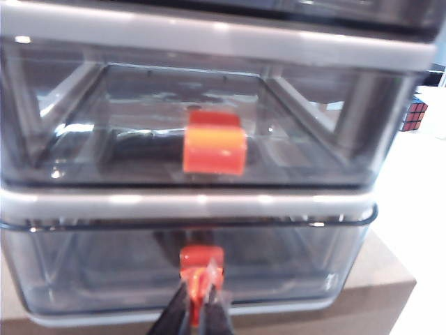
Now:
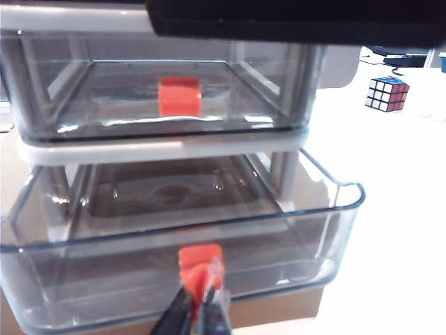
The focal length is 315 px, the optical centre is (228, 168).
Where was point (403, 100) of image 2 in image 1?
[419, 120]
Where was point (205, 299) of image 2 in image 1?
on the gripper
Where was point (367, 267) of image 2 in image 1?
[401, 320]
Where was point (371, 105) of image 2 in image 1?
hidden
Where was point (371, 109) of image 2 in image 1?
hidden
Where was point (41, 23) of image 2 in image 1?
[61, 34]
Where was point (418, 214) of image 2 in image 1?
out of view
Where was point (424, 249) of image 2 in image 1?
out of view
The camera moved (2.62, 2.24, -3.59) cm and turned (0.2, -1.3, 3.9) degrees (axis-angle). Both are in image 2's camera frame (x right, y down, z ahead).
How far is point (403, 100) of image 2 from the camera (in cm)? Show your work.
Match in image 1: (419, 120)
Lens distortion: small
Without the rotation = (419, 120) rotated by (-0.2, 1.3, -3.9) degrees = (425, 107)
Parallax in x = 425 - 403 = 22 px
Pixels from centre = 425 - 228 = 197 px
Depth = (focal length * move right - pixels from centre * move ahead) / parallax = (315 * 2.62 - 197 * (-3.59)) / 22 = (825.3 - (-707.23)) / 22 = 1532.53 / 22 = 69.7 cm
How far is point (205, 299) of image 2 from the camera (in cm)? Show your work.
Match in image 1: it moves with the camera, so can't triangulate
Depth by eye ~ 8.7 cm
